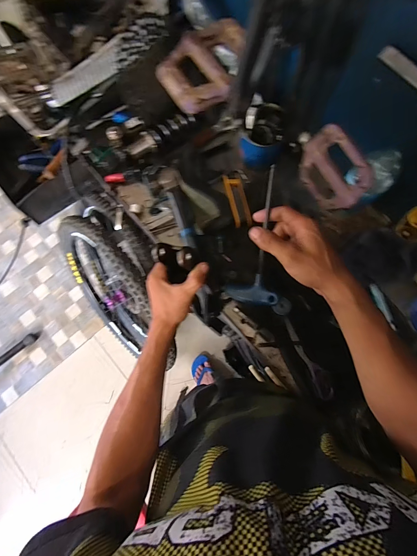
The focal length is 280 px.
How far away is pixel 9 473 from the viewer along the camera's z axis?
1265 millimetres

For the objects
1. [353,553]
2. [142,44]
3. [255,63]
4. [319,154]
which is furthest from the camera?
[142,44]

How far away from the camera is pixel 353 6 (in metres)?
0.223

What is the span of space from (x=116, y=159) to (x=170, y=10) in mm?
319

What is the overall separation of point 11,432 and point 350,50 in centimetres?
175.0

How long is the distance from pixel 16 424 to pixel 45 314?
518mm

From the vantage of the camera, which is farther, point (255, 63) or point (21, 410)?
point (21, 410)

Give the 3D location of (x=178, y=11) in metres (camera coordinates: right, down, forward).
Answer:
(-0.063, -0.554, 0.583)

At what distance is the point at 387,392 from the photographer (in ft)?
1.144

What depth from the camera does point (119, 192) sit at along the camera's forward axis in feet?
2.143

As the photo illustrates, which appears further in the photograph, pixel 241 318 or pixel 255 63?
pixel 241 318

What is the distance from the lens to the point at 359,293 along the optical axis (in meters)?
0.337

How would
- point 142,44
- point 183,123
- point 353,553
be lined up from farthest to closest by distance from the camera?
point 183,123
point 142,44
point 353,553

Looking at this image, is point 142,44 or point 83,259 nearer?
point 142,44

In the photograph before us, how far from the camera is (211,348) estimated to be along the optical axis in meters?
1.383

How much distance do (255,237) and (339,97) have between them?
1.073 ft

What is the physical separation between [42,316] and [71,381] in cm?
37.0

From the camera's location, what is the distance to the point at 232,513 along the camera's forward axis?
0.215m

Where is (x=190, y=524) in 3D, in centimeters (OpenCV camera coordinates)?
(-1.4, 19.1, 21.8)

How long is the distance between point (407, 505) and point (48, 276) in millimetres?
1651

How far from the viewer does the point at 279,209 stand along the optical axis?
0.395m

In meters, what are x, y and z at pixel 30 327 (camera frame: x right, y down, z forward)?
(-0.908, 0.252, 1.431)

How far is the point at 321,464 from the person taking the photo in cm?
26.4
